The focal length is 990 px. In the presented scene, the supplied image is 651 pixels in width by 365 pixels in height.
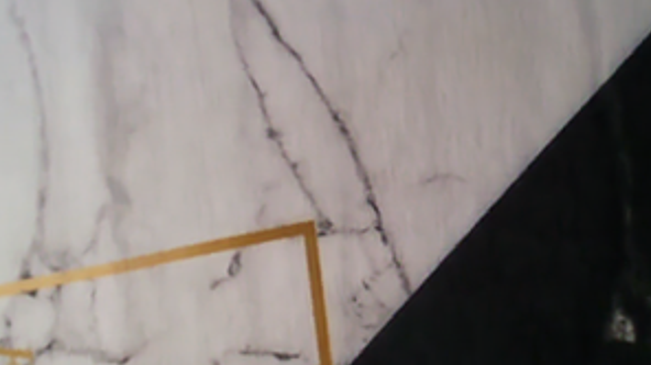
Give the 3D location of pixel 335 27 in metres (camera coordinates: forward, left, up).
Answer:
(0.423, -0.004, 0.066)

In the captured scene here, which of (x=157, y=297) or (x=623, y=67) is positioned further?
(x=157, y=297)

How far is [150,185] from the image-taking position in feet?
1.429

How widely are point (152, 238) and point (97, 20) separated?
95 mm

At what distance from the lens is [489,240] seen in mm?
418

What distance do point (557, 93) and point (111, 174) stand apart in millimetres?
193

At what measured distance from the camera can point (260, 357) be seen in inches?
17.01

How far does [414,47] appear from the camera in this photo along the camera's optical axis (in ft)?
1.375

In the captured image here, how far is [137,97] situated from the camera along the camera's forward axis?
0.435 m

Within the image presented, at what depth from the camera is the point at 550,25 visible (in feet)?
1.349

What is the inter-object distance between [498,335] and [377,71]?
4.87 inches

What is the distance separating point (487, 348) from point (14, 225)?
0.208m

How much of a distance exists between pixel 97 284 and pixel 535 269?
0.612ft

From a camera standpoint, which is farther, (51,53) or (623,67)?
(51,53)

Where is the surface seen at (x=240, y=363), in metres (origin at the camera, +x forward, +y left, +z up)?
(0.433, 0.035, -0.077)

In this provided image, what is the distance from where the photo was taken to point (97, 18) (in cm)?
43.6

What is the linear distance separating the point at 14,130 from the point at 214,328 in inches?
4.71

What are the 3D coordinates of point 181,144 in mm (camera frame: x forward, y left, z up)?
(433, 61, 17)

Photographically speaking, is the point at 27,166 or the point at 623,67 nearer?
the point at 623,67

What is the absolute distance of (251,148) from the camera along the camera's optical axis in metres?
0.430

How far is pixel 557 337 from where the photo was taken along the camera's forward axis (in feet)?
1.366
